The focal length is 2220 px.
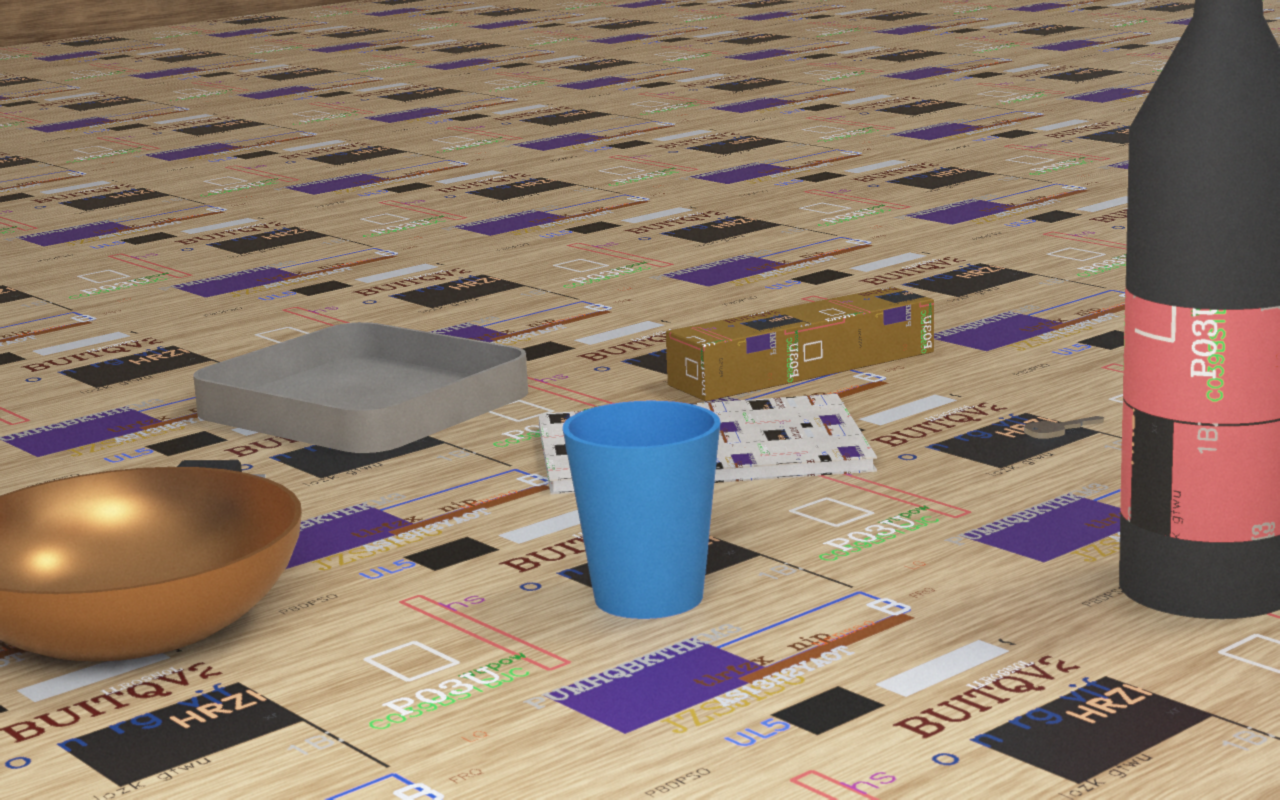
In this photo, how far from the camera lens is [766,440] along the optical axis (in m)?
1.345

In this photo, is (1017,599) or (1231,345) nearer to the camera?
(1231,345)

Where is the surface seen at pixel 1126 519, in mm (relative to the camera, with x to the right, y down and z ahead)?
(241, 59, 1102)

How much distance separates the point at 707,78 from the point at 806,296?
112.3 centimetres

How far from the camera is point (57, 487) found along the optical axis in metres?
1.178

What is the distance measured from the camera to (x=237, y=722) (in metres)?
1.011

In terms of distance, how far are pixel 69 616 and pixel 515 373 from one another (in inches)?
19.57

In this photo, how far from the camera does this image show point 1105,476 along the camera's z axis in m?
1.284

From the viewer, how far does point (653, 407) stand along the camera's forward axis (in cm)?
114.2

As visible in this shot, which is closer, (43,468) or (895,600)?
(895,600)

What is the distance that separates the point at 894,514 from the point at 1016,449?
0.136m

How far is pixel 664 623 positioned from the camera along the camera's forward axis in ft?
3.613

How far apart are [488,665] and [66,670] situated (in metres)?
0.206

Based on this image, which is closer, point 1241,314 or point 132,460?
point 1241,314

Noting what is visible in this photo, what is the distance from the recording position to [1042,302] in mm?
1667

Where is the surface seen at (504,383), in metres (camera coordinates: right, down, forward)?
(-0.089, -0.011, 1.466)

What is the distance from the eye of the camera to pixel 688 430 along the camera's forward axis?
3.723ft

